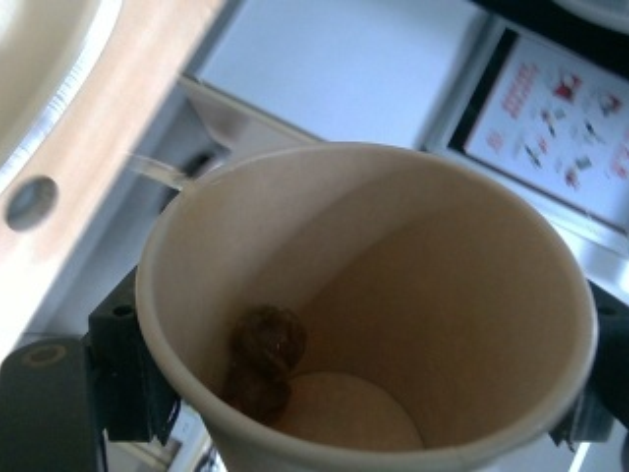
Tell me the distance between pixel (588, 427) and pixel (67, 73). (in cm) 17.1cm
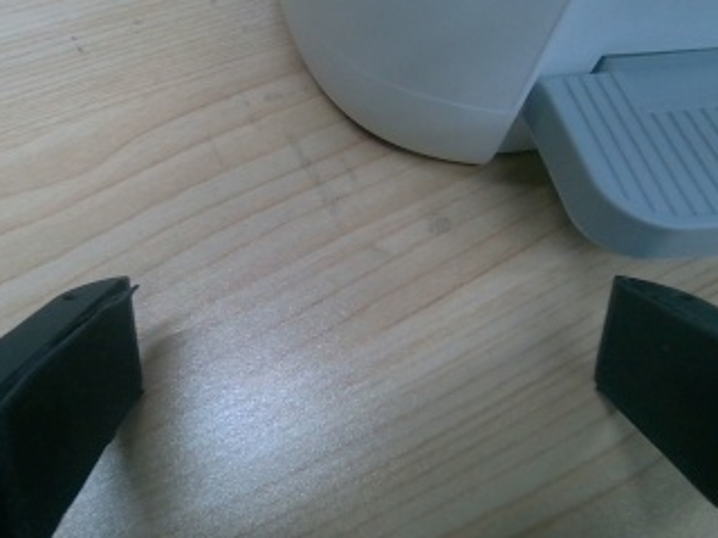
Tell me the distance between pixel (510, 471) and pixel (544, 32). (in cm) 7.9cm
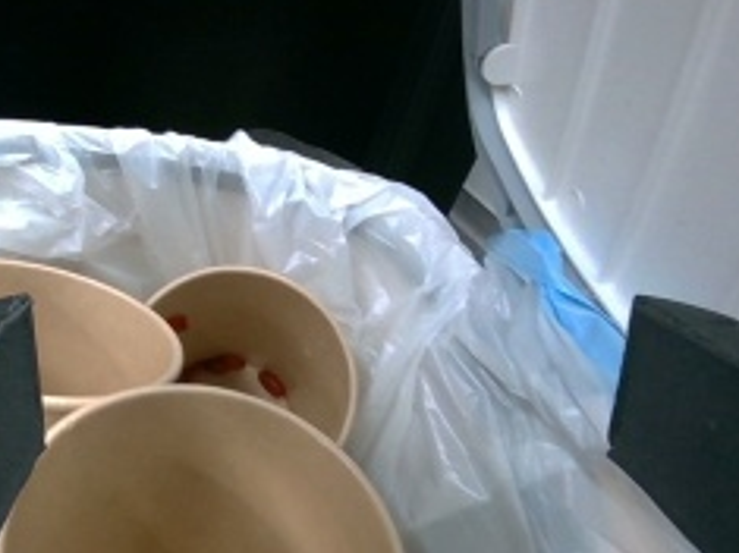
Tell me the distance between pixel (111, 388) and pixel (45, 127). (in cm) 8.8cm
